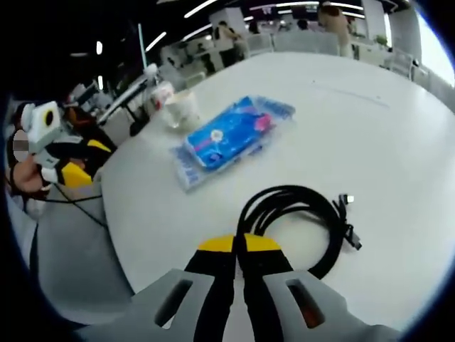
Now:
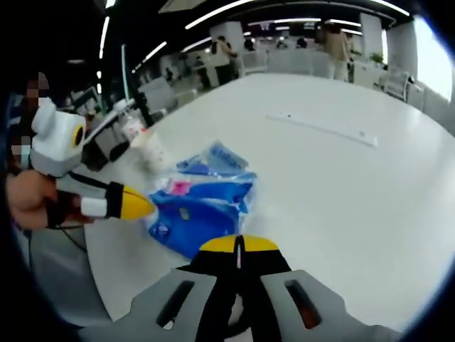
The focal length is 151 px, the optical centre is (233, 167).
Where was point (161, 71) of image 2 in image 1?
[162, 61]
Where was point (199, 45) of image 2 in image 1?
[199, 32]
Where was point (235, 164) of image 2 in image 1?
[283, 110]
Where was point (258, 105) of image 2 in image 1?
[281, 74]
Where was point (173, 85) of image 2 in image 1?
[179, 70]
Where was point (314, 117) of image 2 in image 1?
[335, 82]
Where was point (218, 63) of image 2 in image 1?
[222, 48]
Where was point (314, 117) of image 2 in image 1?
[335, 83]
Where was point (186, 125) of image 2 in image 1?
[212, 93]
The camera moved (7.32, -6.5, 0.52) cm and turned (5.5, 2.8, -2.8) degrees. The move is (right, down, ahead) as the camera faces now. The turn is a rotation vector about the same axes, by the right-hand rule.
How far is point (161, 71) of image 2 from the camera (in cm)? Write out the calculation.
In image 1: (162, 61)
Lens distortion: too large to triangulate
Depth ≈ 325.3 cm
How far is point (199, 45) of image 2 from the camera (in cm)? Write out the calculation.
In image 1: (199, 32)
Lens distortion: too large to triangulate
Depth ≈ 303.4 cm
